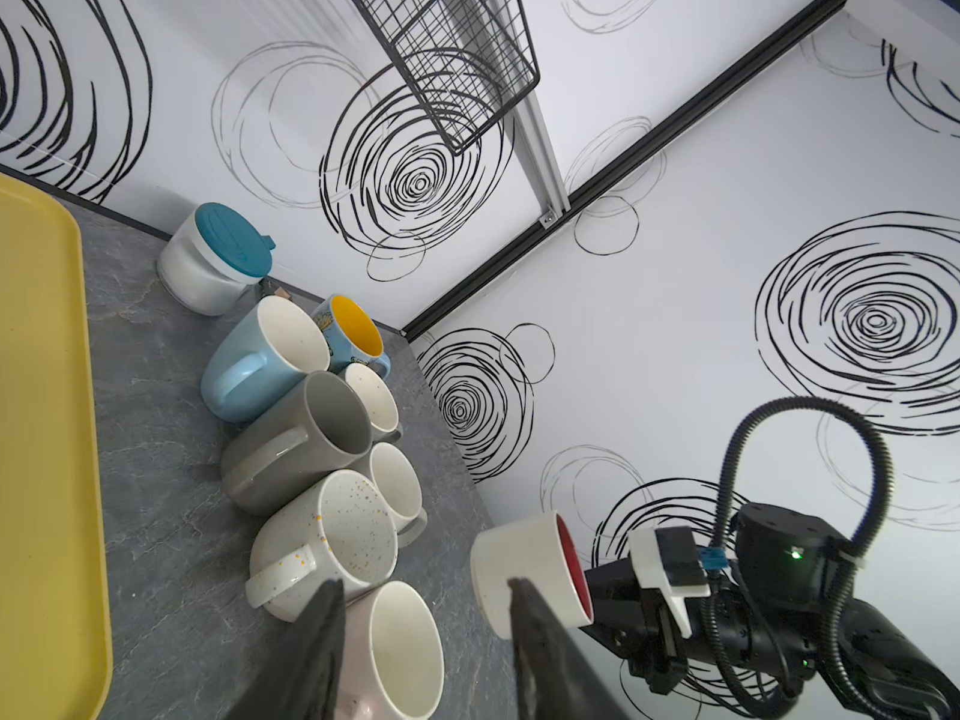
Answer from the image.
If the gripper must move toward the teal lid, should it shift left or right in this view? Answer: left
If this photo were rotated 90 degrees counterclockwise, would the white mug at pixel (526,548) be below or above the teal lid? Answer: above
Treated as a south-up map, would the teal lid lie to the south of the white mug? Answer: yes
